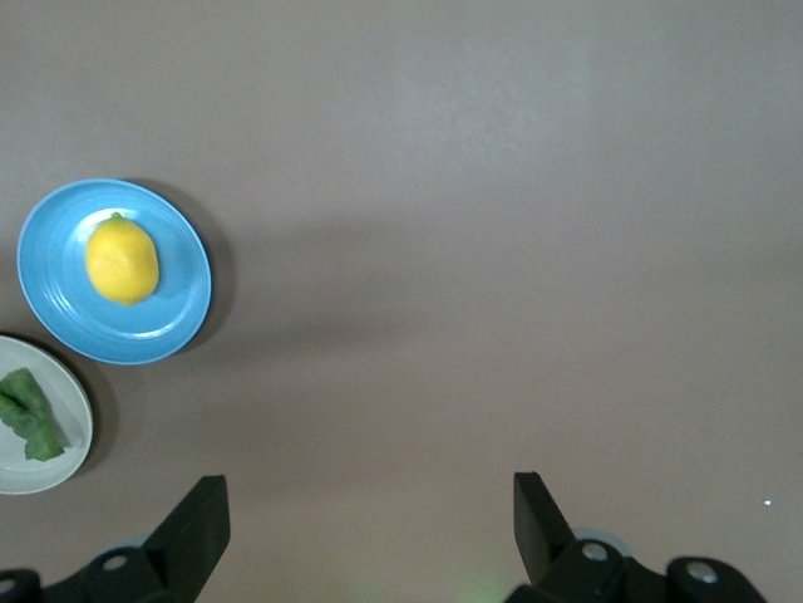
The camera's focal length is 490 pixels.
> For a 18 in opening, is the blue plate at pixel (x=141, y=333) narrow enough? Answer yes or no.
Yes.
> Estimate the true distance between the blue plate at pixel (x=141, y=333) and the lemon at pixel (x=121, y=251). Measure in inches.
4.4 in.
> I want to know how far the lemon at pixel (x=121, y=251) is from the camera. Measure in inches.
18.2 in.
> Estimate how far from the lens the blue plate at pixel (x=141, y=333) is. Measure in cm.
53.4 cm.
